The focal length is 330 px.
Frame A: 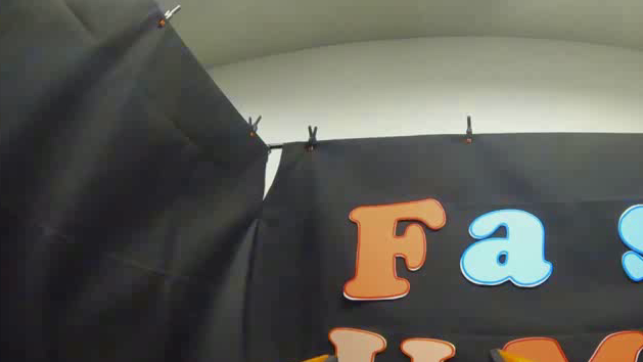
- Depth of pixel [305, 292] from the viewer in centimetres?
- Close to 84.8 cm.
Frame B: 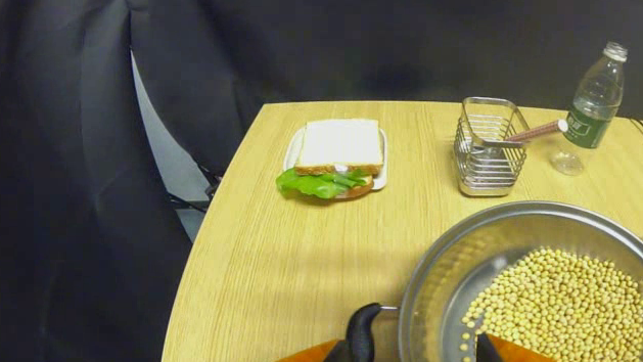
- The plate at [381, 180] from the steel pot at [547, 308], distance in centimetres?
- It's about 26.6 cm.
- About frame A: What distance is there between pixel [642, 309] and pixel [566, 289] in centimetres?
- Just about 22.2 cm.
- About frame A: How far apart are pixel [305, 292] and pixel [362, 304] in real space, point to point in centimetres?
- I get 17.0 cm.
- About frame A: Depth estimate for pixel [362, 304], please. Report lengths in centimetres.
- Roughly 76.0 cm.
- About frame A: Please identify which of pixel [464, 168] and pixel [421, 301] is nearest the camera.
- It looks like pixel [421, 301] is nearer.
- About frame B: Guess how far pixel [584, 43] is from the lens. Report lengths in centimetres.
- About 44.5 cm from the camera.
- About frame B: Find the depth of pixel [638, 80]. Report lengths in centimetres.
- About 45.1 cm from the camera.
